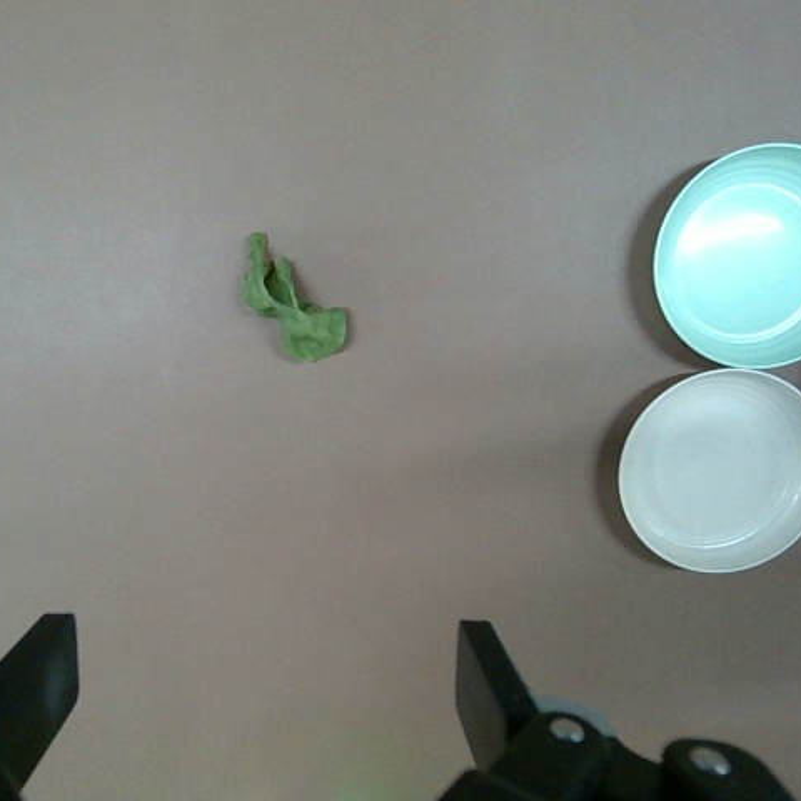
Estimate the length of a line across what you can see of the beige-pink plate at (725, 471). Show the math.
Physical size ≈ 19.7 cm
Edges: (725, 369), (725, 571)
Apparent size = 571 - 369 = 202 px
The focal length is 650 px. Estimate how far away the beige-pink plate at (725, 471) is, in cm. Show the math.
Depth = focal length · physical size / apparent size = 650 · 19.7 / 202 = 63.4 cm
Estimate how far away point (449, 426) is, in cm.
62.7
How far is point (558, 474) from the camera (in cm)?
63.1
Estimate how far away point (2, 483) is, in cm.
64.5
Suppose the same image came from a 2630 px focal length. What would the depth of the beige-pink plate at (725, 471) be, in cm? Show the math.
Depth = focal length · physical size / apparent size = 2630 · 19.7 / 202 = 256.5 cm
